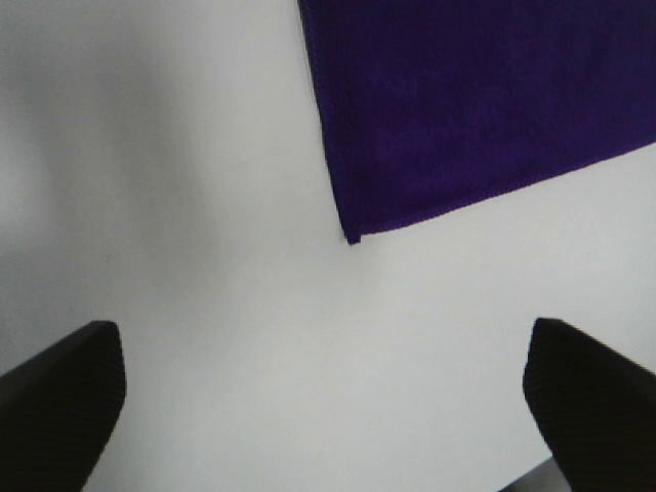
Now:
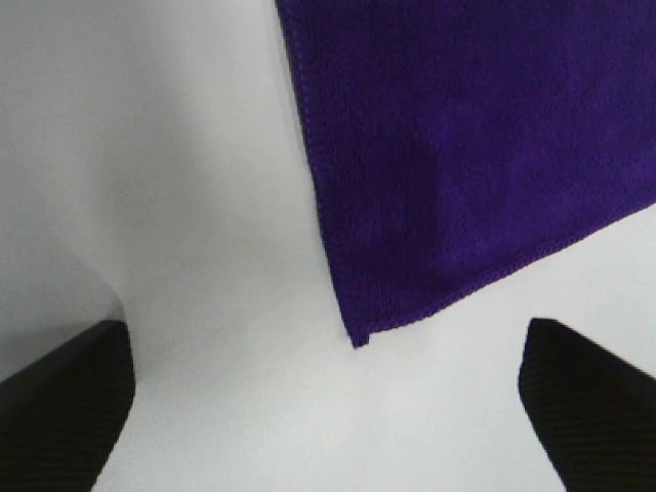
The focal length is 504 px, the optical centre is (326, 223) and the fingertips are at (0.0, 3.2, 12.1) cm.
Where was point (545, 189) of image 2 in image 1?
[496, 141]
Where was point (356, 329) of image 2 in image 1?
[350, 230]
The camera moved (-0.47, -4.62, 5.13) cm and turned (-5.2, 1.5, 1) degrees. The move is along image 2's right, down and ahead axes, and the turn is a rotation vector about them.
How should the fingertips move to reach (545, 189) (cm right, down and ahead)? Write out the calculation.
Same point in image 1: (496, 141)
Lens distortion: small
With the camera's turn undone = (496, 141) rotated by (5.2, -1.5, -1) degrees = (483, 91)
Disparity in y = 91 - 189 = -98 px
Pixels from centre = 91 - 223 = -132 px
Depth = (focal length * move down - pixels from centre * move ahead) / disparity = (504 * (-4.62) - (-132) * 5.13) / (-98) = (-2328.48 - (-677.16)) / (-98) = -1651.32 / (-98) = 16.9 cm
Right of the camera = (x - centre x) * depth / focal length = (545 - 326) * 16.9 / 504 = 7.3 cm
Down from the camera = (y - centre y) * depth / focal length = (189 - 223) * 16.9 / 504 = -1.1 cm
Offset = (right, down, depth) - fingertips = (7.3, -1.1, 16.9) - (0.0, 3.2, 12.1) = (7.3, -4.3, 4.8) cm
Is that point where the fingertips would close? no
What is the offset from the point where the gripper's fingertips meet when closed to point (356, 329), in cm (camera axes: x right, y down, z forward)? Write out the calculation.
Same point in image 1: (350, 230)
Lens distortion: small
With the camera's turn undone = (350, 230) rotated by (5.2, -1.5, -1) degrees = (337, 184)
Disparity in y = 184 - 329 = -145 px
Pixels from centre = 184 - 223 = -39 px
Depth = (focal length * move down - pixels from centre * move ahead) / disparity = (504 * (-4.62) - (-39) * 5.13) / (-145) = (-2328.48 - (-200.07)) / (-145) = -2128.41 / (-145) = 14.7 cm
Right of the camera = (x - centre x) * depth / focal length = (356 - 326) * 14.7 / 504 = 0.9 cm
Down from the camera = (y - centre y) * depth / focal length = (329 - 223) * 14.7 / 504 = 3.1 cm
Offset = (right, down, depth) - fingertips = (0.9, 3.1, 14.7) - (0.0, 3.2, 12.1) = (0.9, -0.1, 2.6) cm
Is that point where the fingertips would close? no
